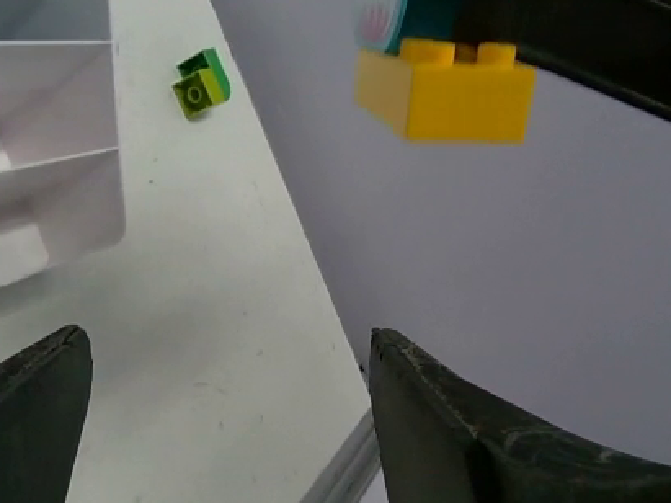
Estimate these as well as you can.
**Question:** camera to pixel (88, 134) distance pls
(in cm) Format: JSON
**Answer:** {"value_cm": 34.6}

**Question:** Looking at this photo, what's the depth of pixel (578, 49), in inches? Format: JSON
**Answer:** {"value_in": 7.2}

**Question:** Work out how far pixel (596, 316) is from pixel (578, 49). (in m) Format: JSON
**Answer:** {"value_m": 0.508}

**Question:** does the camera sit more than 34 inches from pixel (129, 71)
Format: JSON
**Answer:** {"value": false}

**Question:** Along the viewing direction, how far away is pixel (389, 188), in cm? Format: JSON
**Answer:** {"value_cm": 68.2}

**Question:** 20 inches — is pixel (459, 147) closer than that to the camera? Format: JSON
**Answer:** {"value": false}

